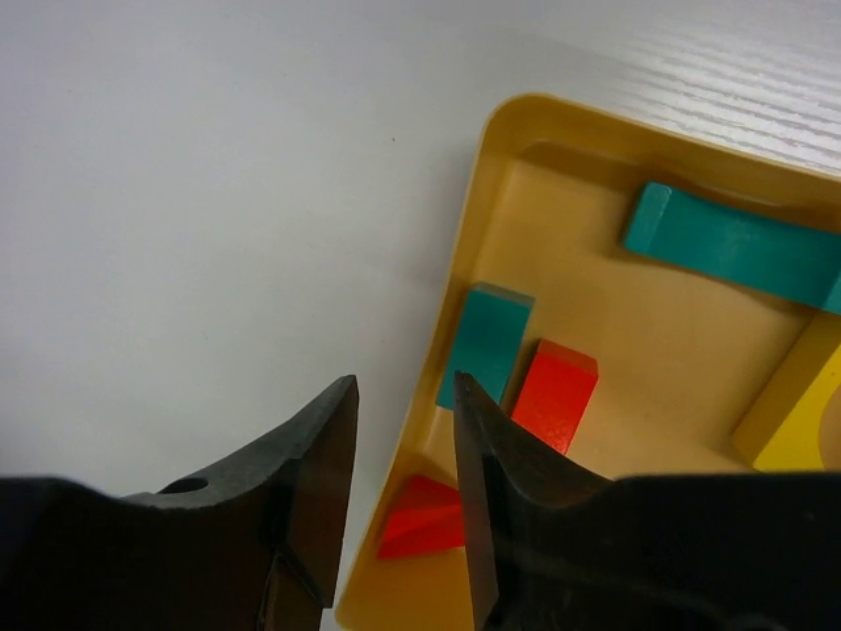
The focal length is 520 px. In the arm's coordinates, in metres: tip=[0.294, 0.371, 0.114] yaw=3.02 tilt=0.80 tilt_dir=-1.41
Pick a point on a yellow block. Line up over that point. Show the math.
Yellow block: at (800, 408)
Spot straight below the gripper: (453, 350)
Gap right in the image ≈ 0.123 m
Gap up in the image ≈ -0.016 m
Image right, in the arm's axes = (cos(yaw), sin(yaw)) = (cos(3.02), sin(3.02)) = (-0.993, 0.121)
Image up, in the arm's axes = (-sin(yaw), cos(yaw)) = (-0.121, -0.993)
Move = gap right · image right + gap up · image up = 0.123 · (-0.993, 0.121) + (-0.016) · (-0.121, -0.993) = (-0.120, 0.031) m
New position = tip + move = (0.294, 0.371) + (-0.120, 0.031) = (0.174, 0.402) m
Distance to move = √((-0.120)² + 0.031²) = 0.124 m
Lined up before moving (within 0.02 m)? 0.124 ≥ 0.02, so no
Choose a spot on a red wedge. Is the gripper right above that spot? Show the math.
Red wedge: at (421, 515)
Spot straight below the gripper: (453, 350)
Gap right in the image ≈ -0.015 m
Gap up in the image ≈ -0.073 m
Image right, in the arm's axes = (cos(yaw), sin(yaw)) = (cos(3.02), sin(3.02)) = (-0.993, 0.121)
Image up, in the arm's axes = (-sin(yaw), cos(yaw)) = (-0.121, -0.993)
Move = gap right · image right + gap up · image up = -0.015 · (-0.993, 0.121) + (-0.073) · (-0.121, -0.993) = (0.024, 0.071) m
New position = tip + move = (0.294, 0.371) + (0.024, 0.071) = (0.318, 0.442) m
Distance to move = √(0.024² + 0.071²) = 0.075 m
Lined up (within 0.02 m)? 0.075 ≥ 0.02, so no
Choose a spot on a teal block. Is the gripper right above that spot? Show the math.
Teal block: at (486, 346)
Spot straight below the gripper: (453, 350)
Gap right in the image ≈ 0.014 m
Gap up in the image ≈ 0.002 m
Image right, in the arm's axes = (cos(yaw), sin(yaw)) = (cos(3.02), sin(3.02)) = (-0.993, 0.121)
Image up, in the arm's axes = (-sin(yaw), cos(yaw)) = (-0.121, -0.993)
Move = gap right · image right + gap up · image up = 0.014 · (-0.993, 0.121) + 0.002 · (-0.121, -0.993) = (-0.014, 0.000) m
New position = tip + move = (0.294, 0.371) + (-0.014, 0.000) = (0.280, 0.371) m
Distance to move = √((-0.014)² + 0.000²) = 0.014 m
Lined up (within 0.02 m)? 0.014 < 0.02, so yes
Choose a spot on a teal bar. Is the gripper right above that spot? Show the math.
Teal bar: at (728, 242)
Spot straight below the gripper: (453, 350)
Gap right in the image ≈ 0.098 m
Gap up in the image ≈ 0.041 m
Image right, in the arm's axes = (cos(yaw), sin(yaw)) = (cos(3.02), sin(3.02)) = (-0.993, 0.121)
Image up, in the arm's axes = (-sin(yaw), cos(yaw)) = (-0.121, -0.993)
Move = gap right · image right + gap up · image up = 0.098 · (-0.993, 0.121) + 0.041 · (-0.121, -0.993) = (-0.102, -0.029) m
New position = tip + move = (0.294, 0.371) + (-0.102, -0.029) = (0.192, 0.342) m
Distance to move = √((-0.102)² + (-0.029)²) = 0.106 m
Lined up (within 0.02 m)? 0.106 ≥ 0.02, so no
